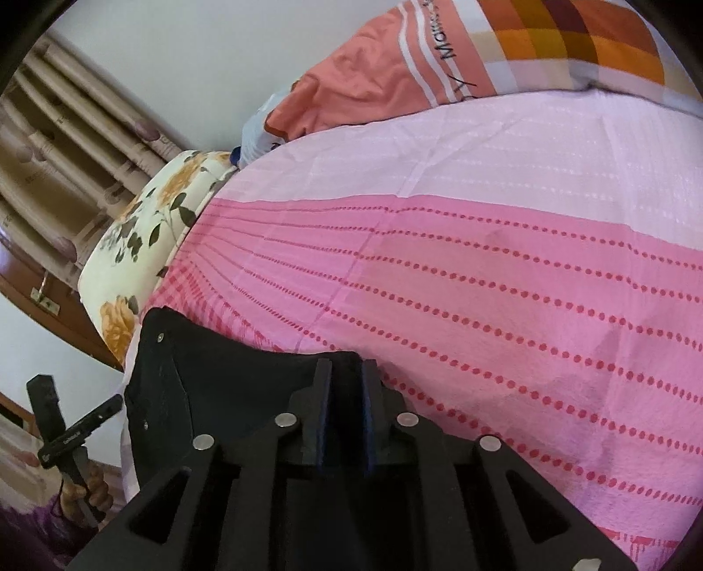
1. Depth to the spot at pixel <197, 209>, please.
52.3 centimeters
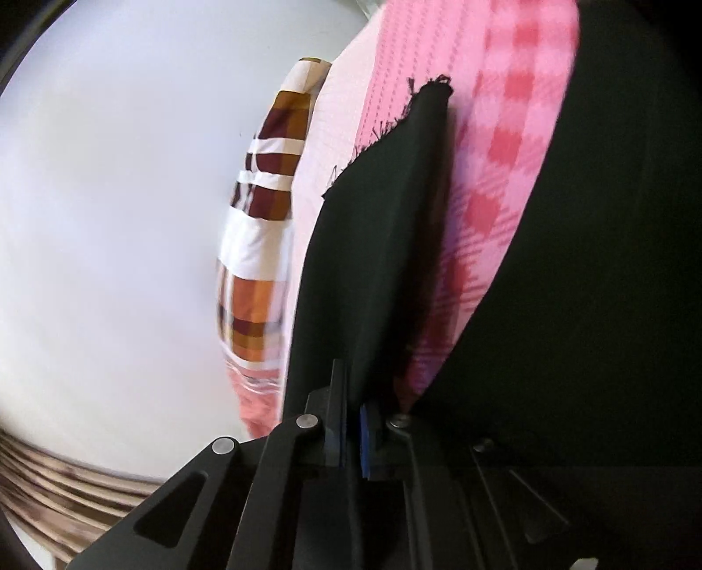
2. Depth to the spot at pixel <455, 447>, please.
6.8 centimeters
